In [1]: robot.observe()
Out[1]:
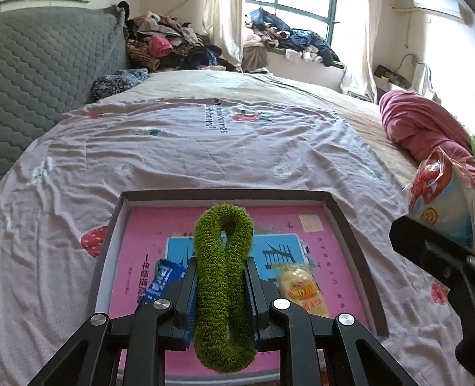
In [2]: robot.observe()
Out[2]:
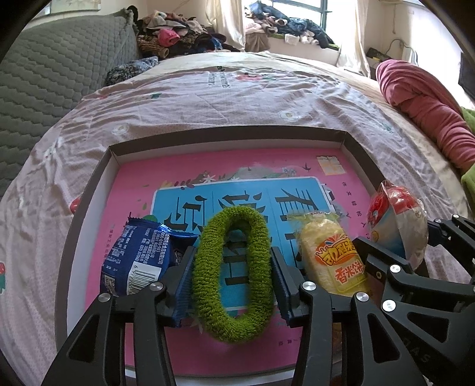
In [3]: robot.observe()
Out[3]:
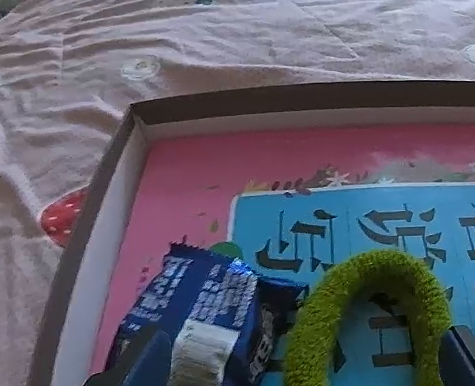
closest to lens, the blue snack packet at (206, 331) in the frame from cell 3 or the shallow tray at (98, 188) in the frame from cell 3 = the blue snack packet
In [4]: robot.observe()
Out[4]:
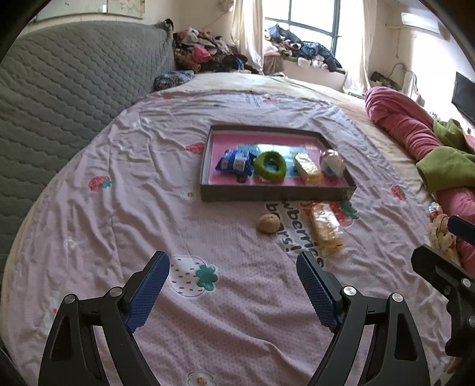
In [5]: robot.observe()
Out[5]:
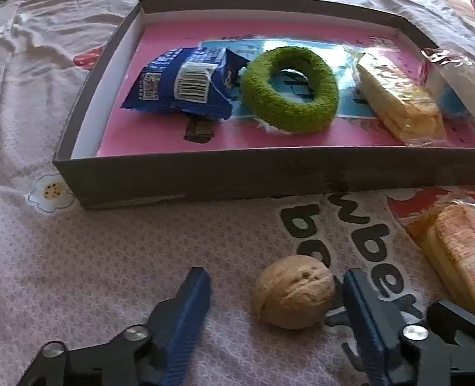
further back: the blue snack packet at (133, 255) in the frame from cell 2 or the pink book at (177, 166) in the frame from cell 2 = the pink book
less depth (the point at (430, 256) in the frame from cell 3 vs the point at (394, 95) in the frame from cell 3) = the point at (430, 256) in the frame from cell 3
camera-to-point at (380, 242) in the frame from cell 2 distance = 10 centimeters
